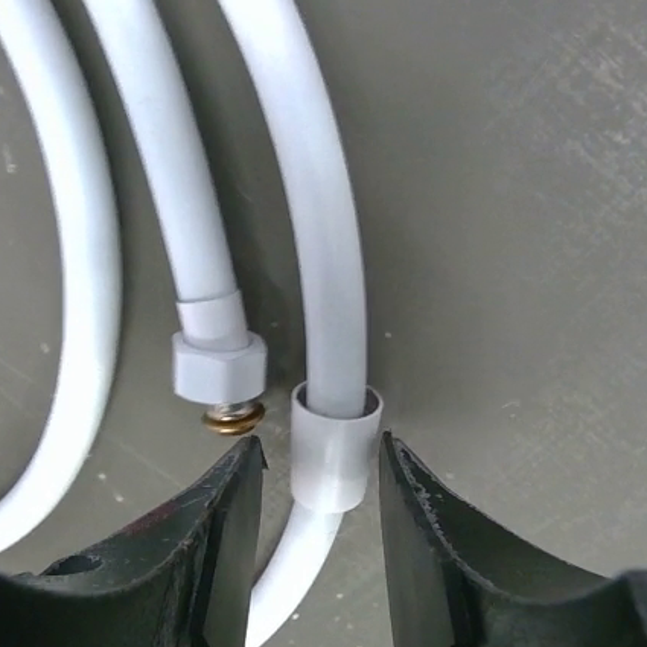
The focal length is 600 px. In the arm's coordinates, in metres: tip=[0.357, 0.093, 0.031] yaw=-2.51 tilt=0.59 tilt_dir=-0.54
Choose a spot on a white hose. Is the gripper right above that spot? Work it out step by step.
White hose: at (26, 26)
Where the gripper would land: (321, 451)
Offset right in the image ~ -0.071 m
Offset up in the image ~ 0.096 m
Image right, in the arm's axes = (cos(yaw), sin(yaw)) = (cos(-2.51), sin(-2.51)) = (-0.807, -0.590)
Image up, in the arm's axes = (-sin(yaw), cos(yaw)) = (0.590, -0.807)
Move = offset right * image right + offset up * image up = -0.071 * (-0.807, -0.590) + 0.096 * (0.590, -0.807) = (0.114, -0.036) m
Goal = tip + move = (0.357, 0.093) + (0.114, -0.036) = (0.471, 0.057) m
Distance to move = sqrt(0.114**2 + (-0.036)**2) = 0.120 m
Lined up (within 0.02 m)? 0.120 >= 0.02, so no
